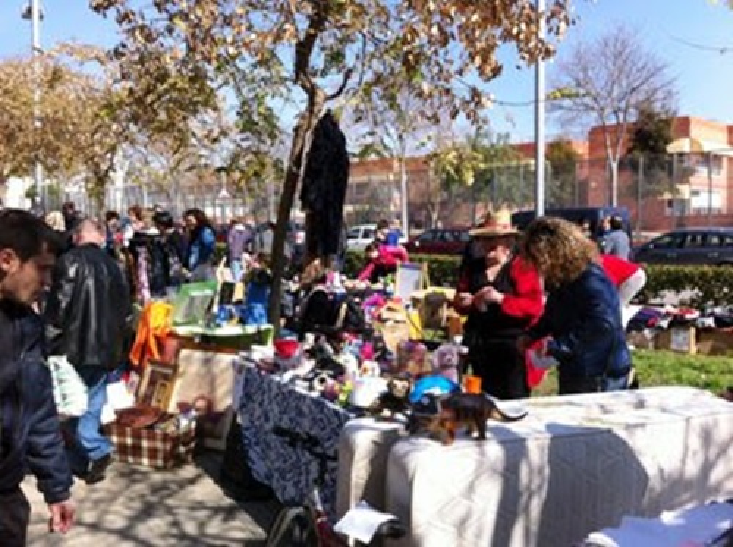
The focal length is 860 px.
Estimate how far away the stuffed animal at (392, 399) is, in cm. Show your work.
Edge pixels: (409, 379), (383, 417)
Actual size ≈ 21.0 cm
Size in the image = √((409 − 383)² + (417 − 379)²) = 46 px
Depth = focal length × actual size / size in the image = 860 × 21.0 / 46 = 392.6 cm
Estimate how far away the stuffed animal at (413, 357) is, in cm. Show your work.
Edge pixels: (413, 340), (413, 378)
Actual size ≈ 21.0 cm
Size in the image = 378 − 340 = 38 px
Depth = focal length × actual size / size in the image = 860 × 21.0 / 38 = 475.3 cm
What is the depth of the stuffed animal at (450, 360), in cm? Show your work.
Edge pixels: (453, 342), (453, 382)
Actual size ≈ 21.0 cm
Size in the image = 382 − 342 = 40 px
Depth = focal length × actual size / size in the image = 860 × 21.0 / 40 = 451.5 cm
